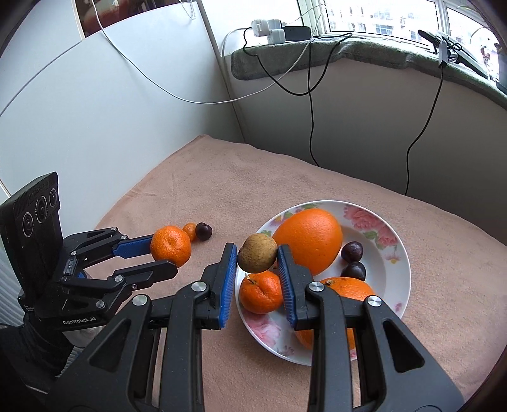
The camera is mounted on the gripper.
the small brown kiwi-like fruit at column 257, row 252 aperture needed - 2.2 cm
spatial distance the floral plate at column 384, row 259 to the small brown kiwi-like fruit at column 257, row 252 - 14.4 cm
depth of the tiny orange fruit at column 170, row 243 - 14.3 cm
